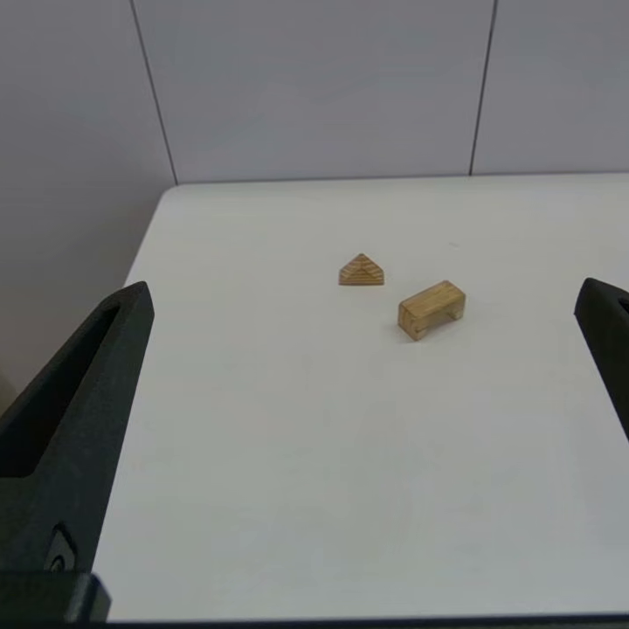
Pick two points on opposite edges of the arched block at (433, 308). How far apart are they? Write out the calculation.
Real size: about 7.0 cm
Edges: (398, 326), (464, 293)
Apparent size = sqrt((464 - 398)^2 + (326 - 293)^2) = 74 px
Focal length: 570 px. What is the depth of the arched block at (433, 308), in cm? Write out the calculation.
Depth = focal length * real size / apparent size = 570 * 7.0 / 74 = 53.9 cm
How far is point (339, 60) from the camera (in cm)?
65.3
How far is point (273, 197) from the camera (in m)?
0.729
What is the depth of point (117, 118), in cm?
70.4
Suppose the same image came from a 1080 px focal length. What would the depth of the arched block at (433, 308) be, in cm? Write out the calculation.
Depth = focal length * real size / apparent size = 1080 * 7.0 / 74 = 102.2 cm
